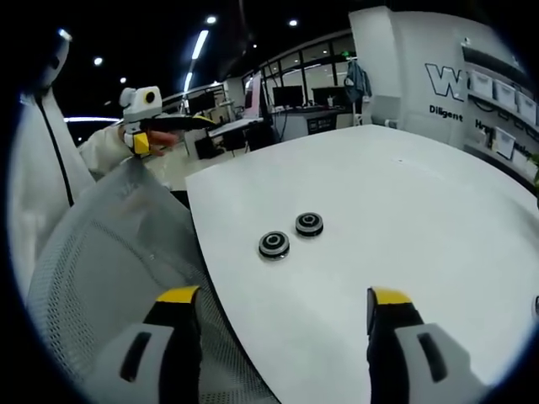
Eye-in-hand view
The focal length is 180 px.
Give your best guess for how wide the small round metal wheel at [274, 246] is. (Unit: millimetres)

~41 mm

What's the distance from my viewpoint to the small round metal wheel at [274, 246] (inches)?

~9.3 in

